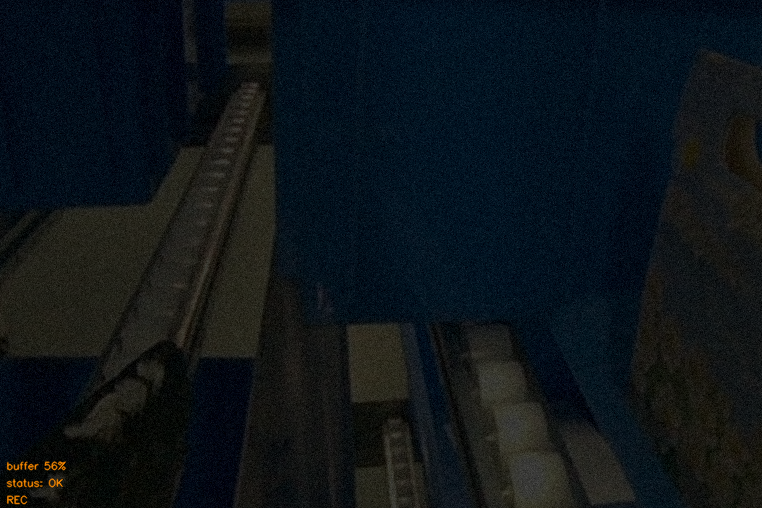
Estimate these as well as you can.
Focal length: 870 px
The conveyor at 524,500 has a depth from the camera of thirty-two centimetres.
